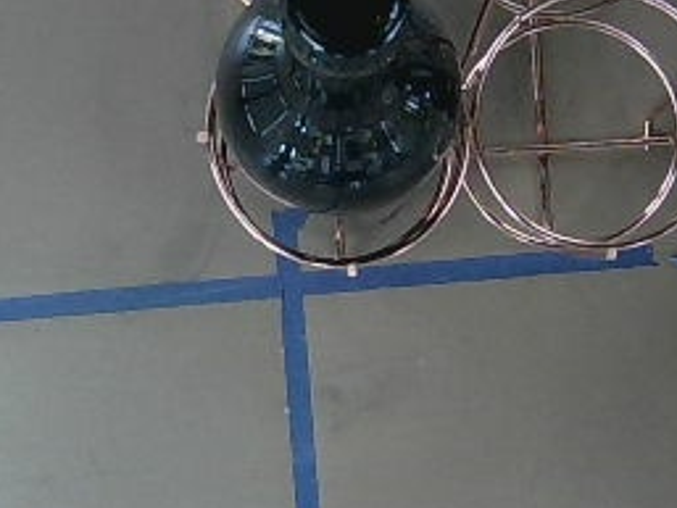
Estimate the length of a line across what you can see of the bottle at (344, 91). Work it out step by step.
Physical size ≈ 6.7 cm
Edge pixels: (255, 2), (425, 172)
Size in the image = √((425 - 255)² + (172 - 2)²) = 240 px
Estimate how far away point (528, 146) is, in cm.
51.0
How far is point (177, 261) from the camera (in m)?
0.506
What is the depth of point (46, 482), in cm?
50.6
